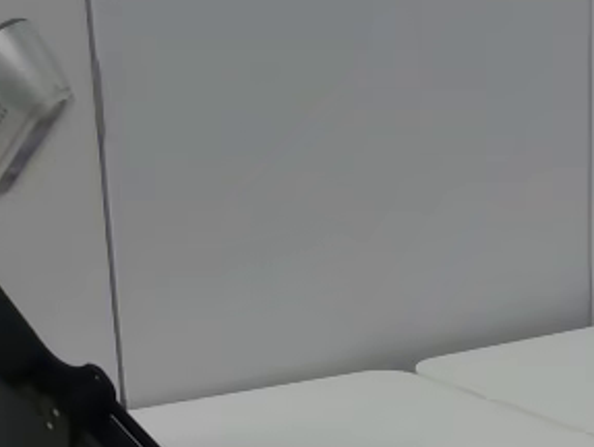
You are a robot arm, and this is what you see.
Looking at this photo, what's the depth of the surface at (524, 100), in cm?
Approximately 97.4 cm.

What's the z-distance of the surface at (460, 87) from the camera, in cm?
Approximately 94.6 cm.

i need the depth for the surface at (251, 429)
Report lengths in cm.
Approximately 78.1 cm.

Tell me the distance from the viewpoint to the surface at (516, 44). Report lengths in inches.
Approximately 38.0 in.

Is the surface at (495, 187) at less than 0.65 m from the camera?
No.

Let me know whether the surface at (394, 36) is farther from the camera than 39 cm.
Yes.

